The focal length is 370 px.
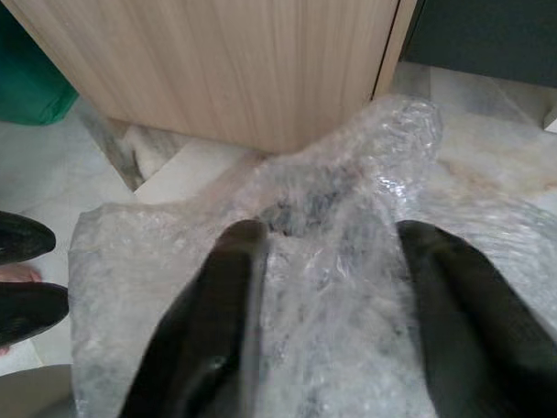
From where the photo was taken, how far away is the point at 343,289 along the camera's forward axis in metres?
0.10

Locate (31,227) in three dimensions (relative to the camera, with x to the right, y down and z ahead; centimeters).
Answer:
(-11.2, 0.9, 16.8)

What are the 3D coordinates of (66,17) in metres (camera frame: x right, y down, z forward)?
(-0.303, -0.273, 0.526)

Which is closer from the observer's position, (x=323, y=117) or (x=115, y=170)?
(x=323, y=117)

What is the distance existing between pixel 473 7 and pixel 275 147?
377 millimetres

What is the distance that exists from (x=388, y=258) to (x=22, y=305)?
0.554 ft

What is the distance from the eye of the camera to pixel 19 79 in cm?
82.1

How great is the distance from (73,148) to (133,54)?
0.43 metres

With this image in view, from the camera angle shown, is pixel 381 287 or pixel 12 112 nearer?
pixel 381 287

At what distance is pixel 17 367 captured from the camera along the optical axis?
698 mm

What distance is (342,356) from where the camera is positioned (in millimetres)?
94

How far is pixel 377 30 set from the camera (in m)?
0.40

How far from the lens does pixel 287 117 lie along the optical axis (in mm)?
607

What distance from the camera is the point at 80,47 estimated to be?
0.58 metres

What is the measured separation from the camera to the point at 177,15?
462 millimetres

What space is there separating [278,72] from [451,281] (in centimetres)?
48.4

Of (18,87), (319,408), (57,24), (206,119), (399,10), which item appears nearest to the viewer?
(319,408)

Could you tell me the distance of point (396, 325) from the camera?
0.09m

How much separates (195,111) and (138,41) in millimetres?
164

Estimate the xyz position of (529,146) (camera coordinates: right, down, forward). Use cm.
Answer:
(55.3, -13.8, 82.7)

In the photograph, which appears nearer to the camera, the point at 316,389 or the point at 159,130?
the point at 316,389

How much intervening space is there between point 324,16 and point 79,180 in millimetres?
691

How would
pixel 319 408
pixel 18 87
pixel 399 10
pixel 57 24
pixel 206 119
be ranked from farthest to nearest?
1. pixel 18 87
2. pixel 206 119
3. pixel 57 24
4. pixel 399 10
5. pixel 319 408
